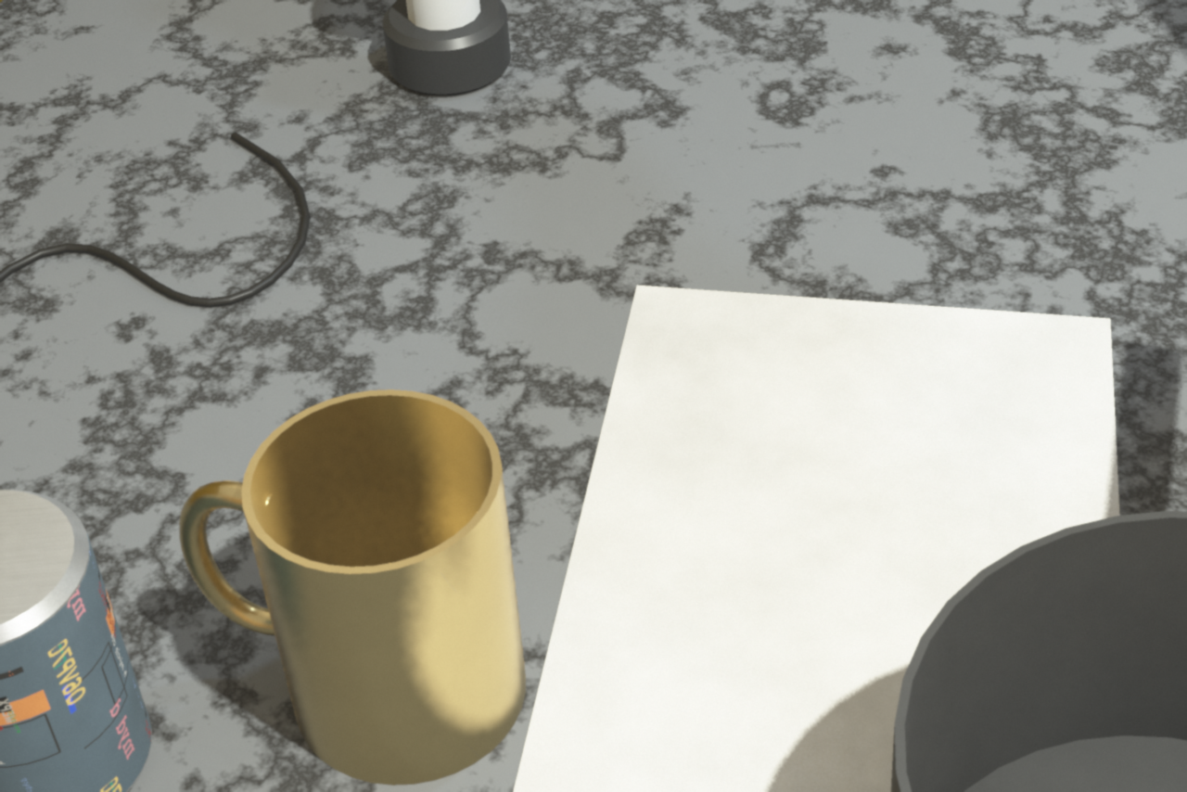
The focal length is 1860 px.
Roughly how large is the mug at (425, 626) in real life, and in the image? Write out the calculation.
Real size ≈ 14.3 cm
Edges: (284, 423), (503, 739)
Apparent size = sqrt((503 - 284)^2 + (739 - 423)^2) = 384 px
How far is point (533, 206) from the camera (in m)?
0.940
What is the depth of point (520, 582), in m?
0.752
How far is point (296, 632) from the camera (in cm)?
64.0
